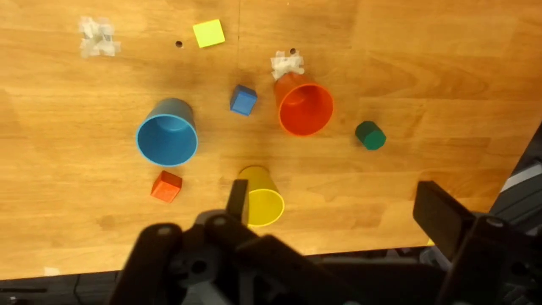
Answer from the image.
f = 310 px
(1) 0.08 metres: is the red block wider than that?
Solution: No.
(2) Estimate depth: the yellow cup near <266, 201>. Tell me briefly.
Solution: That's 0.526 metres.
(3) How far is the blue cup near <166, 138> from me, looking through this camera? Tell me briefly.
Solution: Looks like 0.461 metres.
